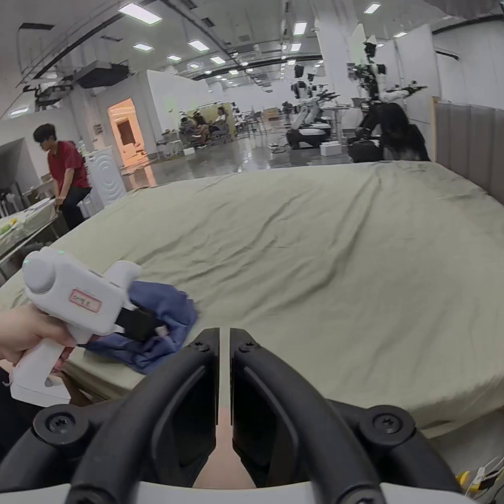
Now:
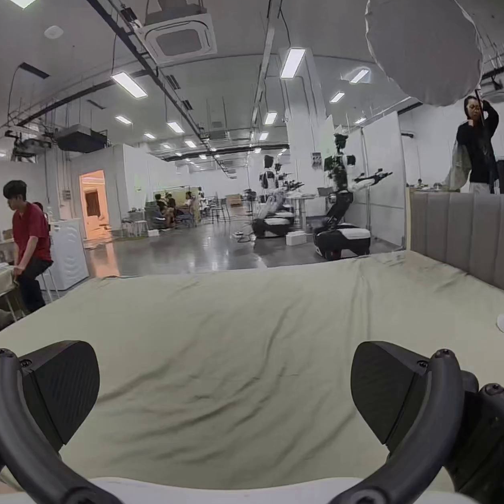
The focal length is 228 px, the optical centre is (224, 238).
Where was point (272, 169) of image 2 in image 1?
[303, 79]
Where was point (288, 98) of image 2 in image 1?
[315, 8]
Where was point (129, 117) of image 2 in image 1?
[148, 43]
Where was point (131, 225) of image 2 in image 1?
[167, 147]
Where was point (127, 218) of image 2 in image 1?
[162, 140]
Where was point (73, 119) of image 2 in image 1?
[90, 57]
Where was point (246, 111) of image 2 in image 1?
[274, 23]
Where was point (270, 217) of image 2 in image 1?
[304, 128]
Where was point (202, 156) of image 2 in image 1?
[232, 71]
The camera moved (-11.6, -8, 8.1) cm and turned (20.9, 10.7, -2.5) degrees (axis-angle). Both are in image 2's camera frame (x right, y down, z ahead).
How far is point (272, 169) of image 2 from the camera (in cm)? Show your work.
Match in image 1: (303, 79)
Lens distortion: too large to triangulate
Depth by eye ≈ 422.3 cm
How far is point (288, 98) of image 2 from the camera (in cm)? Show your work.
Match in image 1: (315, 8)
Lens distortion: too large to triangulate
Depth by eye ≈ 565.8 cm
